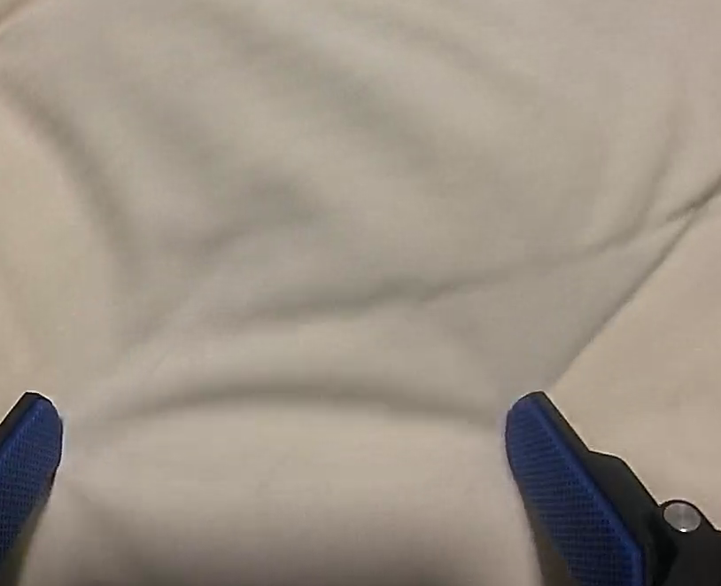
Are the camera and point (x=430, y=225) separated by more than 7.4 inches?
1) Yes
2) No
2
Are the camera and point (x=217, y=492) separated by more than 2 inches?
1) No
2) Yes
2
Are the camera and point (x=242, y=440) separated by more than 2.7 inches?
1) No
2) Yes
2
Are the camera and point (x=515, y=378) separated by more than 7 inches?
1) Yes
2) No
2
Are the camera and point (x=430, y=424) separated by more than 3 inches?
1) Yes
2) No
1
